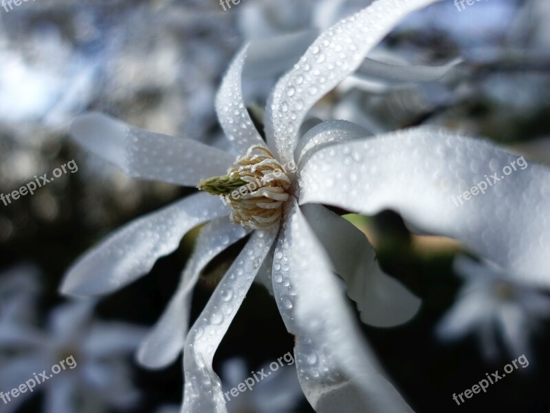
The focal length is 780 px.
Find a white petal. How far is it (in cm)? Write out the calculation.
Position in the image: (138, 246)
Opposite edges: (64, 293), (216, 198)
Span in the image = √((216 − 64)² + (293 − 198)²) = 179 px
Actual span ≈ 3.5 cm
Distance = focal length × actual span ÷ span in the image = 780 × 3.5 ÷ 179 = 15.3 cm
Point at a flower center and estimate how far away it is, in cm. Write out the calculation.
Position in the image: (252, 188)
Opposite edges: (235, 161), (276, 223)
Span in the image = √((276 − 235)² + (223 − 161)²) = 74 px
Actual span ≈ 1.3 cm
Distance = focal length × actual span ÷ span in the image = 780 × 1.3 ÷ 74 = 13.7 cm
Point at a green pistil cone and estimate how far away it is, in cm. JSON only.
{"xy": [220, 185], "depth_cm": 13.3}
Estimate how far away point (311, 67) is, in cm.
13.1
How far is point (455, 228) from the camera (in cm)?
10.4
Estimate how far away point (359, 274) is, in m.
0.14
